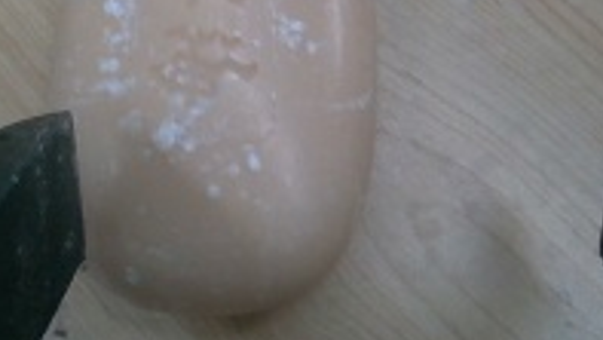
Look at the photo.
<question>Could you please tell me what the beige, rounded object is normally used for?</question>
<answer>It looks like a bar of soap, which is normally used for washing.</answer>
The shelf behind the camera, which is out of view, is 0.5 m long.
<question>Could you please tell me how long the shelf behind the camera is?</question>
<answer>0.5 m</answer>
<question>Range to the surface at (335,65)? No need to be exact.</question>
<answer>11 centimetres</answer>
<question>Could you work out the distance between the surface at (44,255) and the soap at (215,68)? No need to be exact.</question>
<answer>4 centimetres</answer>
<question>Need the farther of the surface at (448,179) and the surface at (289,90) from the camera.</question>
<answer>the surface at (448,179)</answer>
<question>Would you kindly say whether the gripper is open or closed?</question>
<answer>The gripper appears to be open.</answer>
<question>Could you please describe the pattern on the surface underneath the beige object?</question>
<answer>Light wood grain</answer>
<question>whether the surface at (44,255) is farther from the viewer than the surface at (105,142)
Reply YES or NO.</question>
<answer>NO</answer>
